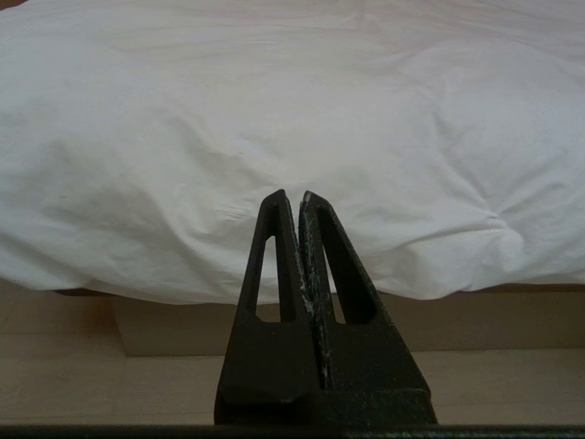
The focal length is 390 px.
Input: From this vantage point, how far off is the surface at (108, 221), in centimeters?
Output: 46.6 centimeters
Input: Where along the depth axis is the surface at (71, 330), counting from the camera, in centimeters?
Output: 89.2 centimeters
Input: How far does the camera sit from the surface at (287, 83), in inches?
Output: 21.2 inches
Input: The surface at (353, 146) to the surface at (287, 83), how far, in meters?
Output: 0.133 meters
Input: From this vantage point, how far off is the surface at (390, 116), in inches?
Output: 20.4 inches
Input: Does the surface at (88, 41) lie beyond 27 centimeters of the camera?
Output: Yes
